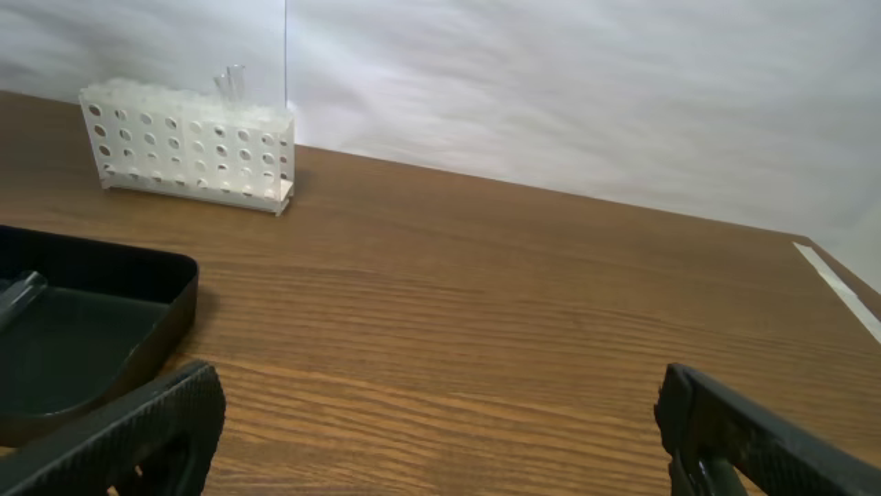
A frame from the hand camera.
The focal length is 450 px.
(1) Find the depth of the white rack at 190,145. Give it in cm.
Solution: 42.9 centimetres
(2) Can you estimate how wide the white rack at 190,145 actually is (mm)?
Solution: 102 millimetres
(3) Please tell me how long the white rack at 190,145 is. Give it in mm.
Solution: 192 millimetres
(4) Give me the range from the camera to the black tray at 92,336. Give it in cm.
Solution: 29.4 centimetres
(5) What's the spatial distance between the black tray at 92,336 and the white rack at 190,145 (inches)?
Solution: 8.2 inches
